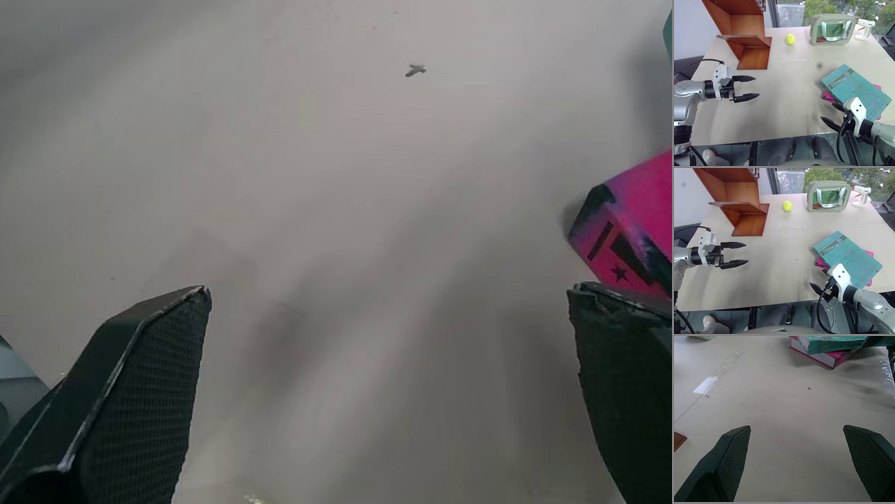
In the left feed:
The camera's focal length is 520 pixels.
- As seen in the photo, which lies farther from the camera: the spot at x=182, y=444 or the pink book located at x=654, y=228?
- The pink book located at x=654, y=228.
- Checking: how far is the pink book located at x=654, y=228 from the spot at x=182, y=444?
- Estimated: 118 millimetres.
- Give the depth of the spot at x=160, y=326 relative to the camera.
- The depth is 78 millimetres.
